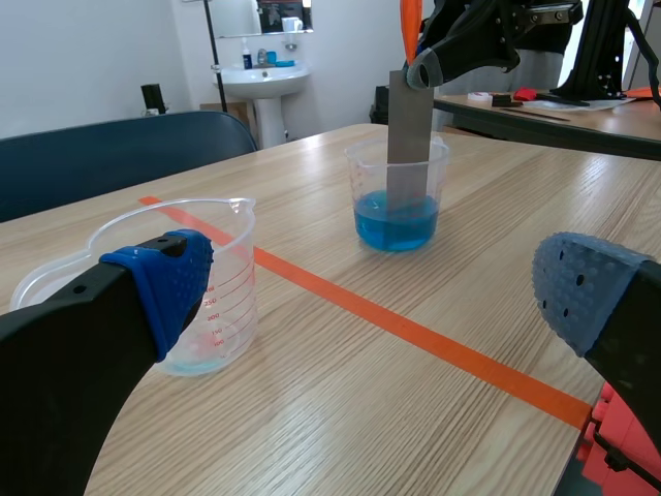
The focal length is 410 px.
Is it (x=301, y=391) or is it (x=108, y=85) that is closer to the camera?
(x=301, y=391)

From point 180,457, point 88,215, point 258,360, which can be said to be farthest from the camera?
point 88,215

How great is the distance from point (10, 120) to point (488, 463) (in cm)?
237.9

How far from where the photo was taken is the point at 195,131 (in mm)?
706

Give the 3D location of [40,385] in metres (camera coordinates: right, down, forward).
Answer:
(-0.044, 0.020, 0.061)

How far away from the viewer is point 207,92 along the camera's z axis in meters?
2.452

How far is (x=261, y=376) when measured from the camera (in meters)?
0.244

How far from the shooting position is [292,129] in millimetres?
2711

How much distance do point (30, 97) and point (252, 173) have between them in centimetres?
189.5

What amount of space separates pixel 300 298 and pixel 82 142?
0.494 meters

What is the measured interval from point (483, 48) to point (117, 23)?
2.329 m

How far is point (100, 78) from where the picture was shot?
6.723ft

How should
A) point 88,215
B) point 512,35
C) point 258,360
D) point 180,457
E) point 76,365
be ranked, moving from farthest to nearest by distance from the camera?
point 88,215, point 512,35, point 258,360, point 180,457, point 76,365

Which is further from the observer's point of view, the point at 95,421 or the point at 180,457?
the point at 180,457

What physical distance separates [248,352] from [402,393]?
0.101m

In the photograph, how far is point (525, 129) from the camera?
35.45 inches

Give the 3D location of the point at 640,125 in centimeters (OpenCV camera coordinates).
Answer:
(60.2, -25.5, 78.8)

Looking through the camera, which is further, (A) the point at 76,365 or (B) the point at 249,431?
(B) the point at 249,431

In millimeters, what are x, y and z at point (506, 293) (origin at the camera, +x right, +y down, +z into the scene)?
(132, 29, 309)

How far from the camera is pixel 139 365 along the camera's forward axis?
0.086 metres

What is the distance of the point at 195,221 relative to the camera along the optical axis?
0.266 metres

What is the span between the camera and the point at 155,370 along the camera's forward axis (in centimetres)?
25.1

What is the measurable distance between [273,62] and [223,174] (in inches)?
87.00
